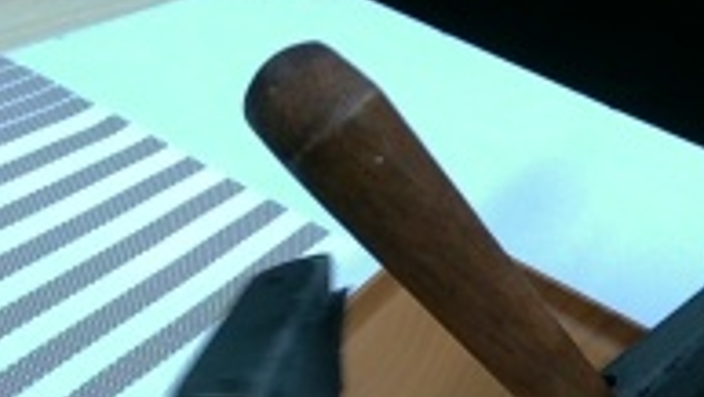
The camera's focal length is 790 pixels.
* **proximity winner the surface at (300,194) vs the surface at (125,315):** surface at (125,315)
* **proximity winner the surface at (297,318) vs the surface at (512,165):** surface at (297,318)
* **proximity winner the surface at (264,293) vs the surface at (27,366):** surface at (264,293)
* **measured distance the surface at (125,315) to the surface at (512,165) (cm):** 22
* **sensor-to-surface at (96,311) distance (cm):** 29
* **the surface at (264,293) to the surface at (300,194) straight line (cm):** 27
